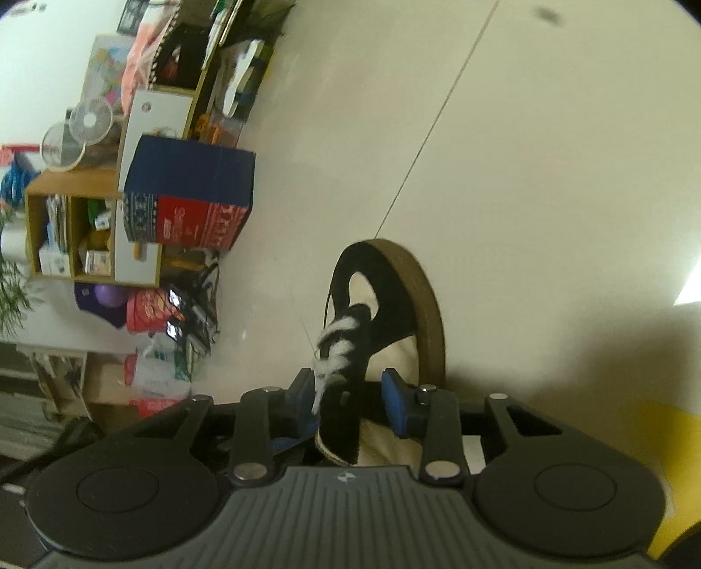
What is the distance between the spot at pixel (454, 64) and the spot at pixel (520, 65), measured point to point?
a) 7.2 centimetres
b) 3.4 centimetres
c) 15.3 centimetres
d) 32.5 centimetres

a

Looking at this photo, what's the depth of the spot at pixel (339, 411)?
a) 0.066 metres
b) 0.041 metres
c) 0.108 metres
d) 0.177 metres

d

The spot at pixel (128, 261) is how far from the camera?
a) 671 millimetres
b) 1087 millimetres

b

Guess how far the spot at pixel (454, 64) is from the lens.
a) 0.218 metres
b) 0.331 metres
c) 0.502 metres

a

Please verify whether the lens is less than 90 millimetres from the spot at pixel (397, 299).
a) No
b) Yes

a

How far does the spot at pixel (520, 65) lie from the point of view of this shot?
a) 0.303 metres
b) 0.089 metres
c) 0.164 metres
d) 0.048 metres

c

